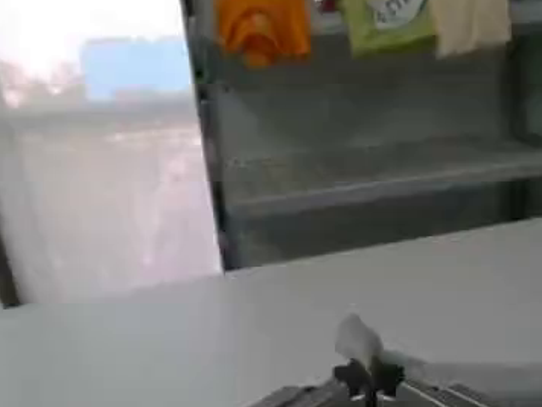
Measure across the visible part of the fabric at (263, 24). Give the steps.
True size ≈ 18.0 cm
Opposite edges: (218, 27), (309, 21)
Apparent size = √((309 - 218)² + (27 - 21)²) = 91 px
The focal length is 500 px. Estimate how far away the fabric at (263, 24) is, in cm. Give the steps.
Depth = focal length · true size / apparent size = 500 · 18.0 / 91 = 98.9 cm
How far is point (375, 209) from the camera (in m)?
1.54
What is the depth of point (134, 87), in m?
1.50
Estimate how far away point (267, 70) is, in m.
1.37
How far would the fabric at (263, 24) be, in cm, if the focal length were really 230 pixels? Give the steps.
Depth = focal length · true size / apparent size = 230 · 18.0 / 91 = 45.5 cm
